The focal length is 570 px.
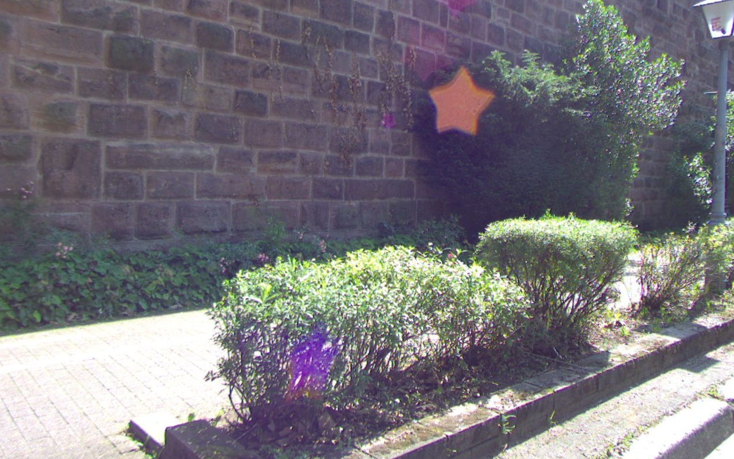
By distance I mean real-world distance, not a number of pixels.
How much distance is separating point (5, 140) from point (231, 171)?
2797 millimetres

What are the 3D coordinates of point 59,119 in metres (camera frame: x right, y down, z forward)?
(-3.48, -1.20, 6.32)

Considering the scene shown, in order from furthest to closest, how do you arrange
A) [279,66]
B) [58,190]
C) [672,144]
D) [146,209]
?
[672,144] → [279,66] → [146,209] → [58,190]

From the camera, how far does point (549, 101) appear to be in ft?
33.0

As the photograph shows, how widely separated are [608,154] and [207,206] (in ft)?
27.2

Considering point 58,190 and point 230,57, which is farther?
point 230,57

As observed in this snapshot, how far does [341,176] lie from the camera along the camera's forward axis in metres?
9.33

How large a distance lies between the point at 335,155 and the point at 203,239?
2614 millimetres

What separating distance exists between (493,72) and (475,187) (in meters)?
2.56

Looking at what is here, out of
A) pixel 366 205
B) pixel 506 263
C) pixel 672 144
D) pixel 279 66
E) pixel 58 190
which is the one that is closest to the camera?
pixel 506 263

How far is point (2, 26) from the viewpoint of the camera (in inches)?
230

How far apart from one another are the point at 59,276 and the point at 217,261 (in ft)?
5.30

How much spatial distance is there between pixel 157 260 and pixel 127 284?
3.49 ft

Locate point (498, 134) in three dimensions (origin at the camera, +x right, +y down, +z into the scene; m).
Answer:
(2.36, -1.65, 10.35)

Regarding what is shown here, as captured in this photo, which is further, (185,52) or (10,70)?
(185,52)

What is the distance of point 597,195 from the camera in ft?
38.7

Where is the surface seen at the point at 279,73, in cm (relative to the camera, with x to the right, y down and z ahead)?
(-129, -221, 830)

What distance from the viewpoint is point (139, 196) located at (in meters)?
7.07

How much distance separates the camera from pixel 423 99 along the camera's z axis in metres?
10.1

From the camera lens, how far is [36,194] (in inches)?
247

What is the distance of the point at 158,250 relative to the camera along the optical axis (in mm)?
7166

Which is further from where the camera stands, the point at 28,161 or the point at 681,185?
the point at 681,185

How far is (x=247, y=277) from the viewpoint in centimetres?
638
